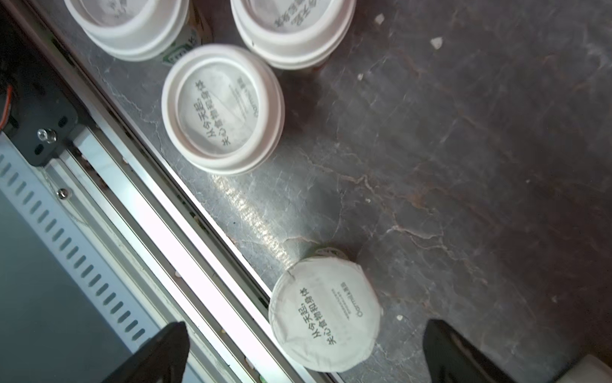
nearer of the spot at (403, 227) and the spot at (60, 331): the spot at (403, 227)
Euclidean distance the spot at (60, 331) to the spot at (403, 227): 34.9 centimetres
the spot at (511, 226) range from camera: 21.1 centimetres
the spot at (336, 171) distance from lens: 21.9 centimetres
